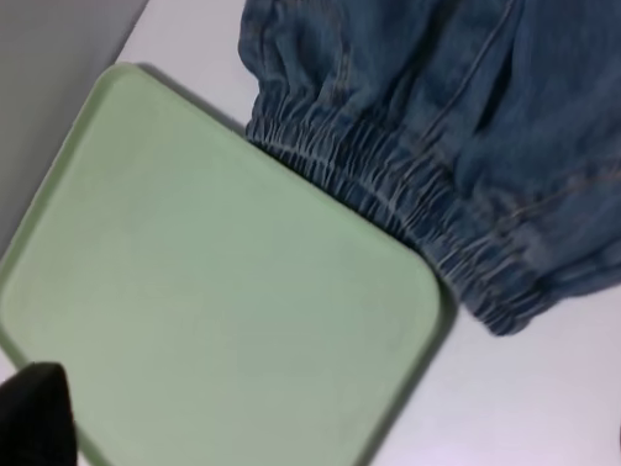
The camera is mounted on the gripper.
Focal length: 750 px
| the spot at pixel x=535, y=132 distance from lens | 413 mm |
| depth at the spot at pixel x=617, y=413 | 377 mm |
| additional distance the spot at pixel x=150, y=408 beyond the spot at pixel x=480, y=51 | 123 mm |
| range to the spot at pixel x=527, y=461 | 398 mm |
